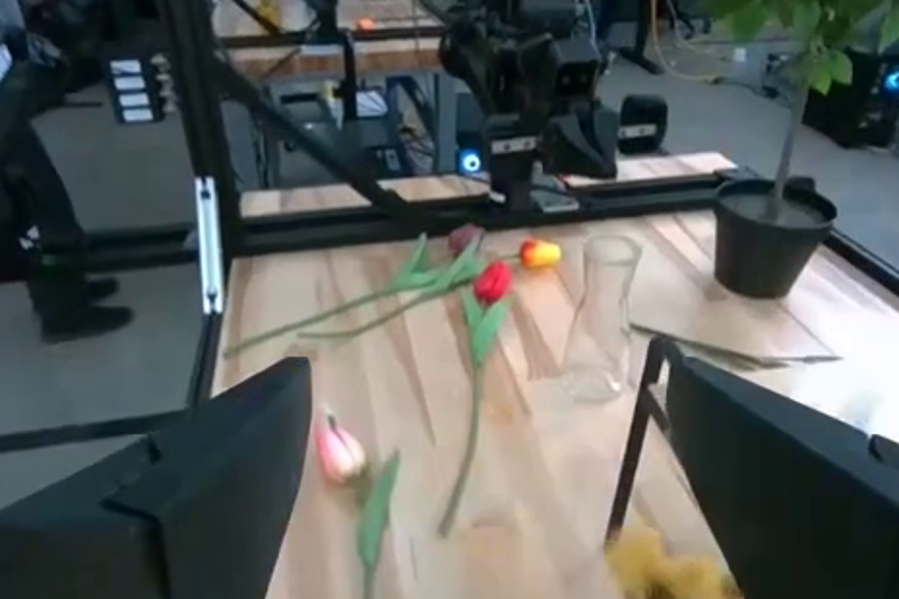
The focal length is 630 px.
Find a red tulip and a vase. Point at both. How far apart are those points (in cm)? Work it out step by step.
Red tulip: at (491, 285), depth ≈ 67.2 cm
Vase: at (593, 363), depth ≈ 55.7 cm
Offset in the image plane ≈ 10.7 cm
Depth offset = 67.2 - 55.7 = 11.5 cm
Distance = √(offset in the image plane² + depth offset²) = √(10.7² + 11.5²) = 15.7 cm
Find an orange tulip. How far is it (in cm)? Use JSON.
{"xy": [541, 251], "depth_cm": 73.8}
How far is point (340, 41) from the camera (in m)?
1.661
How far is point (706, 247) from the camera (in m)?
0.788
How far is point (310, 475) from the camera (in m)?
0.493
